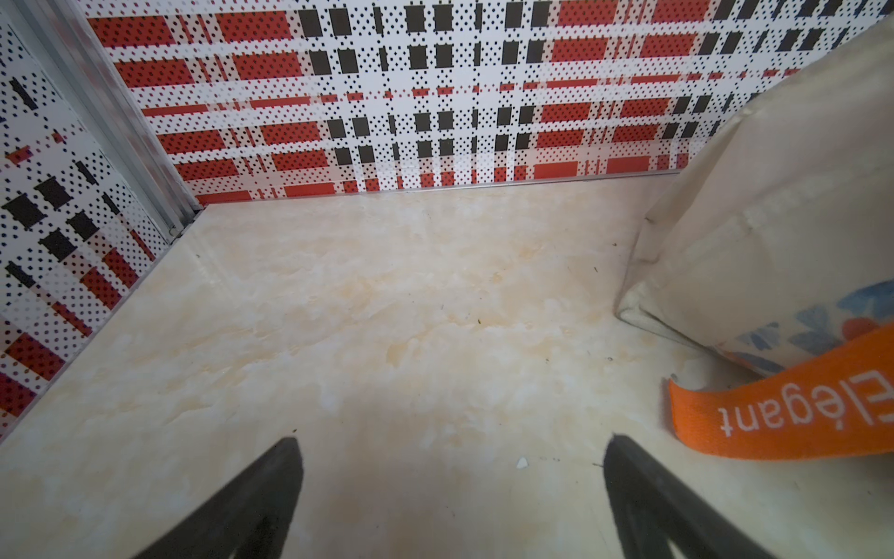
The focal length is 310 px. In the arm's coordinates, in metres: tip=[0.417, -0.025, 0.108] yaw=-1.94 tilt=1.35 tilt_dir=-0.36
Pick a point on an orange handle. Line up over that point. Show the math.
Orange handle: pixel (775, 416)
Where the gripper would land: (459, 543)
Offset right in the image ≈ 0.155 m
Offset up in the image ≈ 0.034 m
Image right, in the arm's axes = (cos(yaw), sin(yaw)) = (cos(-1.94), sin(-1.94)) = (-0.361, -0.933)
Image up, in the arm's axes = (-sin(yaw), cos(yaw)) = (0.933, -0.361)
Move = offset right · image right + offset up · image up = 0.155 · (-0.361, -0.933) + 0.034 · (0.933, -0.361) = (-0.024, -0.157) m
Target = tip + move = (0.417, -0.025) + (-0.024, -0.157) = (0.393, -0.182) m
Length of the move = √((-0.024)² + (-0.157)²) = 0.159 m
Lined up to begin with (within 0.02 m)? 0.159 ≥ 0.02, so no
